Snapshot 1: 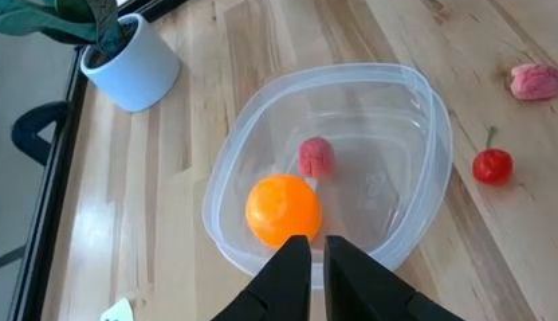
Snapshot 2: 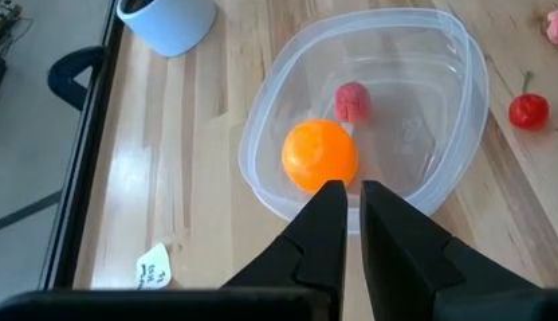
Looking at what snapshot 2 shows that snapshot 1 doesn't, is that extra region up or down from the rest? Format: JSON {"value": "down"}
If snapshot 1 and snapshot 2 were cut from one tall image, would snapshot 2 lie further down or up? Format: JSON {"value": "down"}
